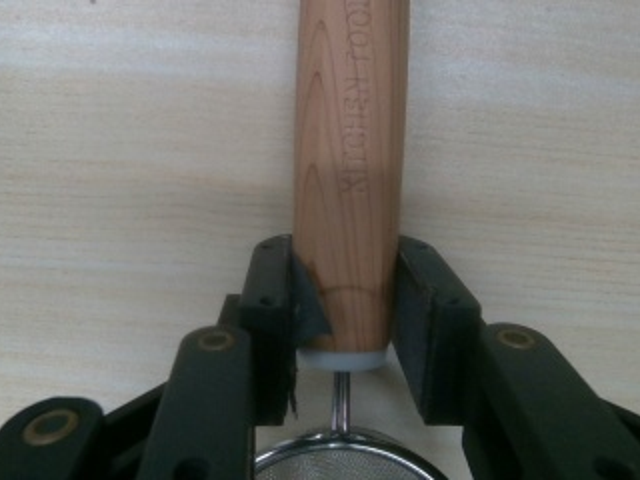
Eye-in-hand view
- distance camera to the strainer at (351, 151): 8.1 cm.
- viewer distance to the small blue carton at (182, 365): Small blue carton not visible.
